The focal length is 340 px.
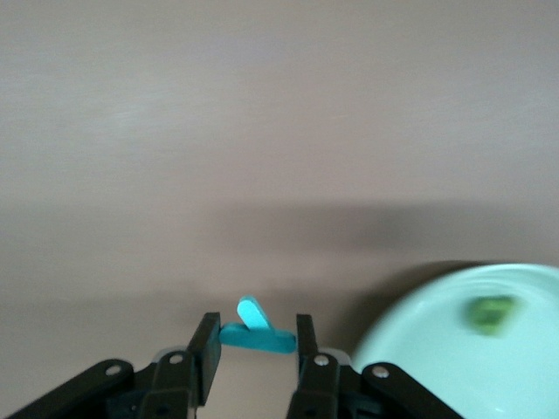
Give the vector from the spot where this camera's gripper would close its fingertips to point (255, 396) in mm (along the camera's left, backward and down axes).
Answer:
(7, -66, 68)

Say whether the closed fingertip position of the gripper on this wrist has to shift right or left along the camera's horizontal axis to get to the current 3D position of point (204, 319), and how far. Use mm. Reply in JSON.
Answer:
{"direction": "left", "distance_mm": 23}

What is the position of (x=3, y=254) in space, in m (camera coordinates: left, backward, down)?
(0.172, -0.207, 0.027)

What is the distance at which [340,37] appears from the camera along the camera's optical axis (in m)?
0.203

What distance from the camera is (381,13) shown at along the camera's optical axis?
7.96 inches

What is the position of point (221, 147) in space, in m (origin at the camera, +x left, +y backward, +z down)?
(0.037, -0.207, -0.038)

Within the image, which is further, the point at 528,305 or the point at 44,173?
the point at 528,305

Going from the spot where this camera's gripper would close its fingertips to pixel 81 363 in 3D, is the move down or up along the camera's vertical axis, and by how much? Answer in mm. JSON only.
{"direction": "down", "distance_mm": 40}

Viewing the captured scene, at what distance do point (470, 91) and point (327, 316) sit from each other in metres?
0.171

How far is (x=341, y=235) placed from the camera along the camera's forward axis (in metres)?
0.218

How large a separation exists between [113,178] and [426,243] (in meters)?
0.204

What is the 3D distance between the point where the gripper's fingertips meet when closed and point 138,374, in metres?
0.061

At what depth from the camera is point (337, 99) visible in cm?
20.7

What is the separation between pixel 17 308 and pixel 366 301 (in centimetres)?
22.4

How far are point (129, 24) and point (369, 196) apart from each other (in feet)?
0.579

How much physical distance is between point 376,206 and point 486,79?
10.6cm

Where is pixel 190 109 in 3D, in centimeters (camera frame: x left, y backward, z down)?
(5.5, -20.3, -6.1)

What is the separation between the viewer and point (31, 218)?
8.08 inches

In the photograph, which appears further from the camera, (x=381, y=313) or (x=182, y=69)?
(x=381, y=313)

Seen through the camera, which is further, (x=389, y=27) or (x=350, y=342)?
(x=350, y=342)

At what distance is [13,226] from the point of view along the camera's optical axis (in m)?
0.205

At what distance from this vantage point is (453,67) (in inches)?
8.23

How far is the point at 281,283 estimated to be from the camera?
0.723ft

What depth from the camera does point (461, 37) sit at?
0.679 feet

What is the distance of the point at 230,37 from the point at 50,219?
15.6 cm
